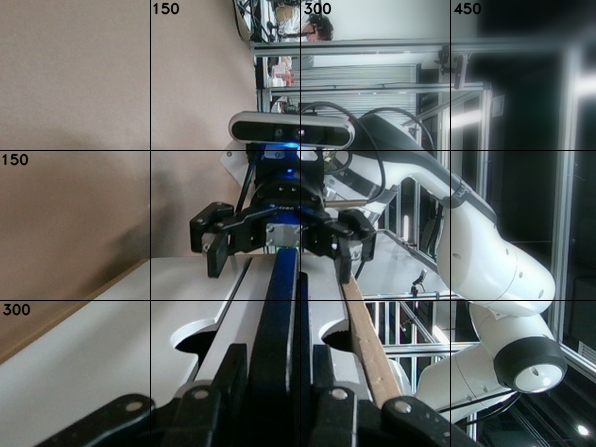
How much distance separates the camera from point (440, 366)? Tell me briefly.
The photo places point (440, 366) at a depth of 68.5 centimeters.
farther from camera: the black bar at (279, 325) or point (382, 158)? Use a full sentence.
In this photo, of the black bar at (279, 325) and point (382, 158), the more distant one is point (382, 158).
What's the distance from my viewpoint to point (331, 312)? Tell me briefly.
The z-distance from the camera to point (331, 312) is 23.4 centimeters.
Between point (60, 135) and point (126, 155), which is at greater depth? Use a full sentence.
Of point (60, 135) and point (126, 155), the one with the larger depth is point (126, 155).
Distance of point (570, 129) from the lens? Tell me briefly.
The z-distance from the camera to point (570, 129) is 137.8 centimeters.
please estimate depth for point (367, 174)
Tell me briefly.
In camera coordinates, point (367, 174) has a depth of 48.0 centimeters.
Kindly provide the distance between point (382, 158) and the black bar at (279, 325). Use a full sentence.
The actual distance between point (382, 158) and the black bar at (279, 325) is close to 36.7 centimeters.
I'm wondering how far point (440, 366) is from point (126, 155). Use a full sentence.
Measured point to point, point (126, 155) and point (440, 366) are 64.2 centimeters apart.
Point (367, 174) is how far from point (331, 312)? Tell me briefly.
Straight-line distance, point (331, 312) to point (367, 174): 28.3 centimeters.
